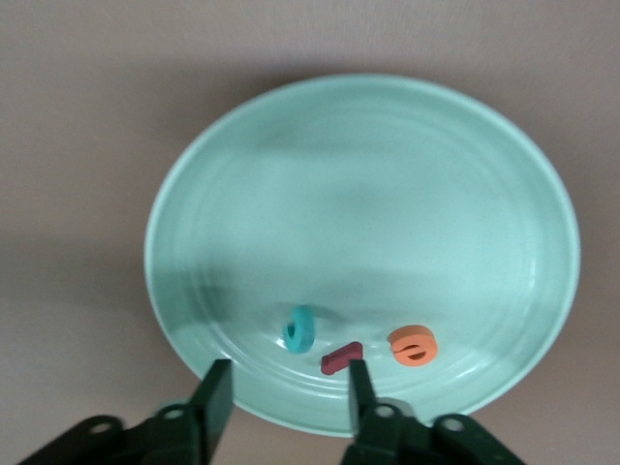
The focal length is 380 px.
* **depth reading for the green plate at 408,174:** 17.0 centimeters
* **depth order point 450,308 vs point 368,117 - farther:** point 450,308
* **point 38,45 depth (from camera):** 16.0 centimeters
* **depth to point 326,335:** 21.5 centimeters
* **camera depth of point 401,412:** 11.7 centimeters
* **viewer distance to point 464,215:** 17.6 centimeters
